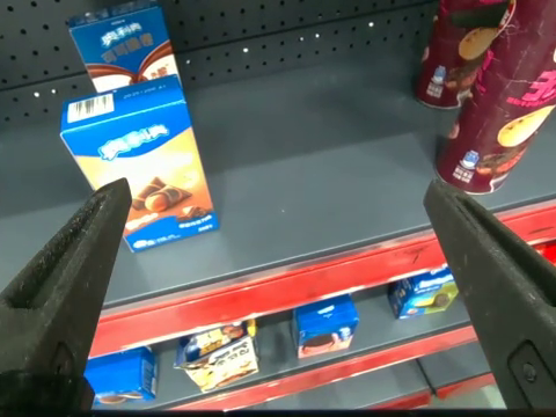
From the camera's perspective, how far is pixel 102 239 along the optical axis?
9.9 cm

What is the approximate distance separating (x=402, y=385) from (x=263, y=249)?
2.922 ft

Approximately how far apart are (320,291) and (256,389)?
1.336ft

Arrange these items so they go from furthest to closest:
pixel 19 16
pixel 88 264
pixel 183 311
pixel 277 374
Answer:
pixel 277 374
pixel 19 16
pixel 183 311
pixel 88 264

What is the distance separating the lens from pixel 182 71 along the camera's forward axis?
19.13 inches

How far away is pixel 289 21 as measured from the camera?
482 millimetres

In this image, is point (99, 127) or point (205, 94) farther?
point (205, 94)

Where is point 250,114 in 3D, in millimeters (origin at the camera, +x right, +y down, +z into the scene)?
(-34, -118, 476)

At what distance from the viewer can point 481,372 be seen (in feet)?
3.494

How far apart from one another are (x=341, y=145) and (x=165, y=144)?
0.230 metres

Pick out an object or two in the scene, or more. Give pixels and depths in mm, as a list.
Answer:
- blue box (138, 162): 272 mm

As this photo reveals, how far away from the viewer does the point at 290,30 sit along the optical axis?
49.1 cm

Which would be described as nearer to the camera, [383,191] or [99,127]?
[99,127]

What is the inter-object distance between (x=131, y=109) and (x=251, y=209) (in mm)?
169

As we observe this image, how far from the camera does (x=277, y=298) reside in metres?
0.350

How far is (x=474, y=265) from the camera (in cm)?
10.2

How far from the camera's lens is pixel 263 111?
479 mm

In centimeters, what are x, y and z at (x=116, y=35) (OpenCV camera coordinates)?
(-15.0, -16.2, 34.4)
